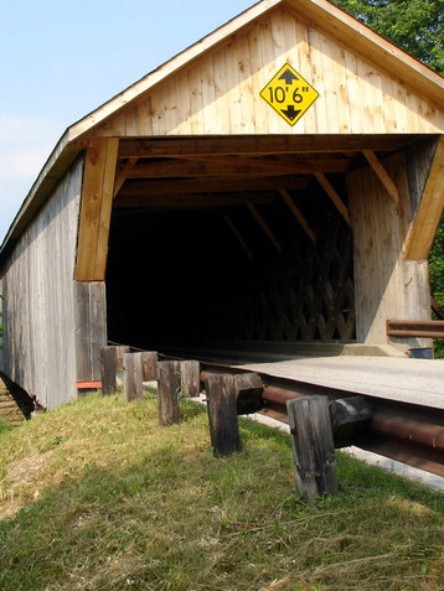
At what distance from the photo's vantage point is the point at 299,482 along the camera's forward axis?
137 inches

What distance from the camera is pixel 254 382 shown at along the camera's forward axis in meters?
4.30

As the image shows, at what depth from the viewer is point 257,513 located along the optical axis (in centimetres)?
346

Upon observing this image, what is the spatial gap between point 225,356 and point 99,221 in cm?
535

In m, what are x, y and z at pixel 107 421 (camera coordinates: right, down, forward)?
(-0.97, 1.06, 6.33)

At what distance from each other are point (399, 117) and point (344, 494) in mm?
6509

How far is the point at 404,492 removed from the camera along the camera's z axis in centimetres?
362

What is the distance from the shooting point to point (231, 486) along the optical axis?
12.7ft

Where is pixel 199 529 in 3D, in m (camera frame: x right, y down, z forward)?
(-0.10, 1.05, 3.40)

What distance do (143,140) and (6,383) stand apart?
14.1m

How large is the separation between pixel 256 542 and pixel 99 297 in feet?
19.5

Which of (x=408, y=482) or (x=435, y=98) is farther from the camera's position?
(x=435, y=98)

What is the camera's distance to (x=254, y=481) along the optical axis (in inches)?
152

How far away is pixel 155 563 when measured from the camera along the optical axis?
316 cm

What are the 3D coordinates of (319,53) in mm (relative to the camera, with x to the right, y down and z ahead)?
(1156, -2872, 8868)

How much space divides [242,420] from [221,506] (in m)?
2.12

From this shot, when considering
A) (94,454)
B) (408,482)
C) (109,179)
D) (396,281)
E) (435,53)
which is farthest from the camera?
(435,53)

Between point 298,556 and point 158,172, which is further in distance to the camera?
point 158,172

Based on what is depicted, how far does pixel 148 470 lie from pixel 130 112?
467 centimetres

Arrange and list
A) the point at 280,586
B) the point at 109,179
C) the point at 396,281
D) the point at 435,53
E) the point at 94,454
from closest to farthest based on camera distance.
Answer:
the point at 280,586 < the point at 94,454 < the point at 109,179 < the point at 396,281 < the point at 435,53

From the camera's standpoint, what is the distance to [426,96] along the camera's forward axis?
9.11 m

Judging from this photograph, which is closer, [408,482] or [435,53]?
[408,482]

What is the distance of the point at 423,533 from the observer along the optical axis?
10.0 feet
